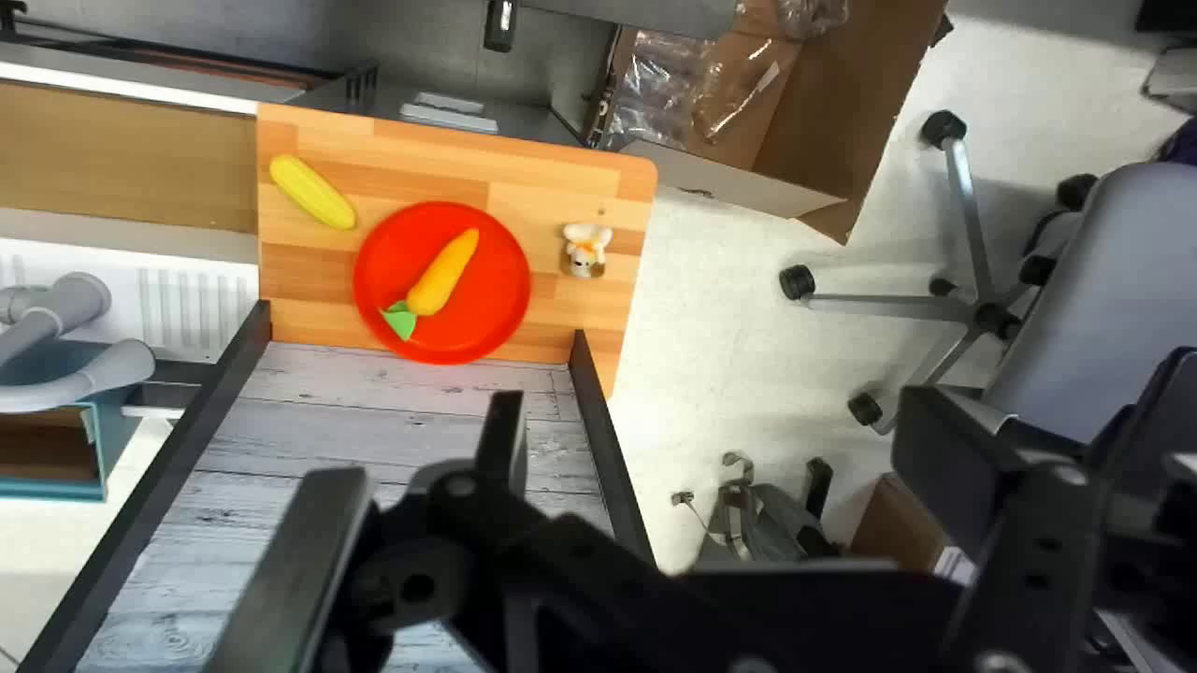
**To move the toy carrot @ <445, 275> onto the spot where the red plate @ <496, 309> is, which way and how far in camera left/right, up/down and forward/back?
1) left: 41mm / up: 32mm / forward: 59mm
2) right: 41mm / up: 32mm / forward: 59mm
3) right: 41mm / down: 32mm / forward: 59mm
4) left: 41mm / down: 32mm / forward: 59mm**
3

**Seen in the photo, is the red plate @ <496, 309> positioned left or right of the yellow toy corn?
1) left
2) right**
2

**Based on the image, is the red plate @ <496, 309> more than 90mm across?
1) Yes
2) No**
1

